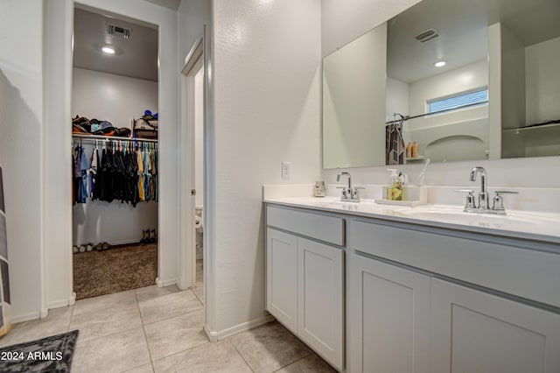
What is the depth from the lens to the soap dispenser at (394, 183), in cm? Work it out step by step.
Edges: (395, 169), (394, 200)
Real size across the line of sight ≈ 18.3 cm
Size in pixels = √((395 - 394)² + (200 - 169)²) = 31 px
Focal length ≈ 250 px
Distance = focal length · real size / size in pixels = 250 · 18.3 / 31 = 147.6 cm
